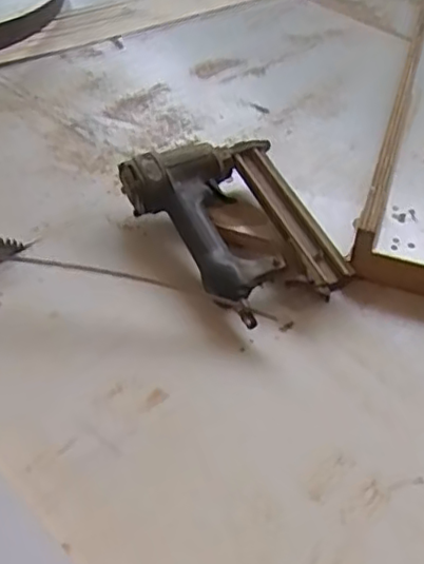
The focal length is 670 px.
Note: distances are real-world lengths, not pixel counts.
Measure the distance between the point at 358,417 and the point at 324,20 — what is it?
2.621 feet

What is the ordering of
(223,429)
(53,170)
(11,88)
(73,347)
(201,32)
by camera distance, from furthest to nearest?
(201,32)
(11,88)
(53,170)
(73,347)
(223,429)

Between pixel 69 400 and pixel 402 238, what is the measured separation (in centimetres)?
35.5

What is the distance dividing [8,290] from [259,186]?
0.906 feet

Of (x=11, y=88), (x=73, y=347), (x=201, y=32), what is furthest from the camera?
(x=201, y=32)

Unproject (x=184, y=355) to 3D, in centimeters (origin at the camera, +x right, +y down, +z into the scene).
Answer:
(-2.5, 6.5, 60.4)

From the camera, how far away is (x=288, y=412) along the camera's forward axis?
1.833ft

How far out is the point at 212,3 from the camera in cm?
115.0

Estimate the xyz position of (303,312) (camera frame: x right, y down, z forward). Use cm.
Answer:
(8.8, 2.9, 64.0)

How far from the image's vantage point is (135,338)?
0.613 m

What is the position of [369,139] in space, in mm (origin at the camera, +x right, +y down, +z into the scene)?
(204, -184, 842)

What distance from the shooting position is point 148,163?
0.688m

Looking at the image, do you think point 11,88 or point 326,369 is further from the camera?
point 11,88

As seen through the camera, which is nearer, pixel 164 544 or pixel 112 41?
pixel 164 544

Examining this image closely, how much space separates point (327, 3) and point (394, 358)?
0.810m

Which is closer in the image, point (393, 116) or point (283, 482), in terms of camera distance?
point (283, 482)

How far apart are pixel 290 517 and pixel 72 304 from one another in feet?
0.920

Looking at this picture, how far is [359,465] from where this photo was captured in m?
0.530

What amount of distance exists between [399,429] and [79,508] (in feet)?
0.847

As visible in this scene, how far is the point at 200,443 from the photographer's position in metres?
0.540

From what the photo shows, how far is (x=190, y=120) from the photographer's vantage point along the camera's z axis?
2.832ft

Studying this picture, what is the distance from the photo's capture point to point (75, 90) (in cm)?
94.6

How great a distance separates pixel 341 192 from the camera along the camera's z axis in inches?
29.81
